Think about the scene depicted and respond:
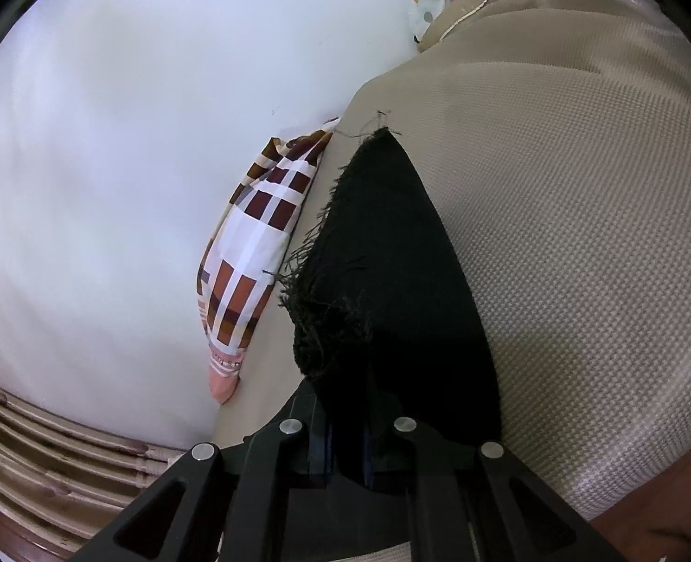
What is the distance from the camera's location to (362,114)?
39.8 centimetres

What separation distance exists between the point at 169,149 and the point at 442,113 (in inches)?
23.71

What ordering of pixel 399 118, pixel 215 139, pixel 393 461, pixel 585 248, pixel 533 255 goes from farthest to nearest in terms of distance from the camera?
pixel 215 139, pixel 399 118, pixel 533 255, pixel 585 248, pixel 393 461

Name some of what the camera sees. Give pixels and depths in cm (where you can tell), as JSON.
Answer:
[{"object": "checked cloth", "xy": [253, 260], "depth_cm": 52.1}, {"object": "pants", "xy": [393, 279]}, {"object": "beige cushion", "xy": [578, 214], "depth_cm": 10.1}]

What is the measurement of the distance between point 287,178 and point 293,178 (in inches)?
0.49

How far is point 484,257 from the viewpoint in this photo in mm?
150

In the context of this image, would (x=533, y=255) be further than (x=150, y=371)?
No

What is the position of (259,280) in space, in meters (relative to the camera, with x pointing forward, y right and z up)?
(0.532, -0.164, 0.002)

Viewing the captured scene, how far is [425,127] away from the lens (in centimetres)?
23.9

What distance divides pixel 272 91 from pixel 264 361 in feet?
1.871

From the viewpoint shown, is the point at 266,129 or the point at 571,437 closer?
the point at 571,437

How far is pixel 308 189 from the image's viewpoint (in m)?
0.512

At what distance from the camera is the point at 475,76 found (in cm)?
18.7

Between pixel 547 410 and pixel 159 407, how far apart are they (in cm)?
132.9

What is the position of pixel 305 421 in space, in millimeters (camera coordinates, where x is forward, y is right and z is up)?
(80, -12, -43)

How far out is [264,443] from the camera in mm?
66

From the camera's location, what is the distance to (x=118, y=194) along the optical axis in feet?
1.733

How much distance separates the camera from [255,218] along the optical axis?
0.519m
